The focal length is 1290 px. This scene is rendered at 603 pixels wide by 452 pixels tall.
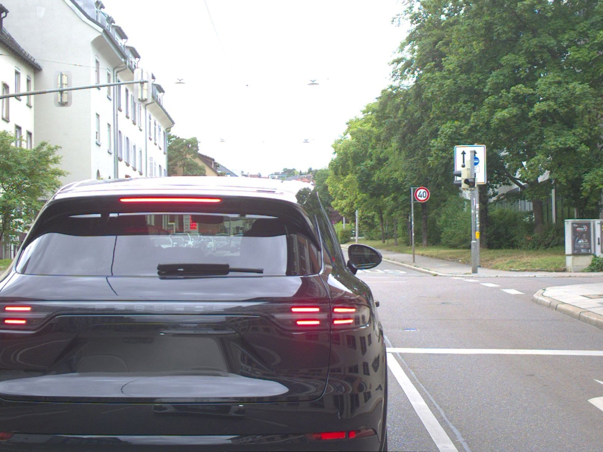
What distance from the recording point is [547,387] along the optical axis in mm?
11284

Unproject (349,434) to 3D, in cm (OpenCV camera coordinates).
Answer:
(20, 86, 535)

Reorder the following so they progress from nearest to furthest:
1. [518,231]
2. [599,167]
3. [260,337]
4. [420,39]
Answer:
[260,337], [599,167], [420,39], [518,231]

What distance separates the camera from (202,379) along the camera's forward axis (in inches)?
210

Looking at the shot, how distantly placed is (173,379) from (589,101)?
1426 inches

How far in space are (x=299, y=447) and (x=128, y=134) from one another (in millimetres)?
73537

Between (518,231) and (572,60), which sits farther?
(518,231)

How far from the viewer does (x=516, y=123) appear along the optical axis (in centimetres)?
4442

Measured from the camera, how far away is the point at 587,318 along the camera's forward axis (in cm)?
1844

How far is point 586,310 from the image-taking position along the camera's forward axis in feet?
62.3

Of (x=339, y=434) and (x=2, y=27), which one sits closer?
(x=339, y=434)

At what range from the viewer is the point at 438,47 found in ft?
167

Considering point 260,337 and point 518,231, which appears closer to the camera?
point 260,337

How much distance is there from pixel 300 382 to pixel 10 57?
57039 millimetres

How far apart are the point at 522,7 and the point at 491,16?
8.08ft

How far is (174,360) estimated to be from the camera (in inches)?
210

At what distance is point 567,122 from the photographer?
44.9 m

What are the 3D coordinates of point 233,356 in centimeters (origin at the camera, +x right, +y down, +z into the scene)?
(-28, 53, 533)

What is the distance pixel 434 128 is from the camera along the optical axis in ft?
169

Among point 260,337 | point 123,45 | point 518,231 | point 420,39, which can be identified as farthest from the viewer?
point 123,45

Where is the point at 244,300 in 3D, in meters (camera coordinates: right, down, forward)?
(-0.24, 0.31, 5.39)

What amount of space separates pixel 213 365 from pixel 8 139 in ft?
158

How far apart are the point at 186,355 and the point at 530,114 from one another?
122 ft
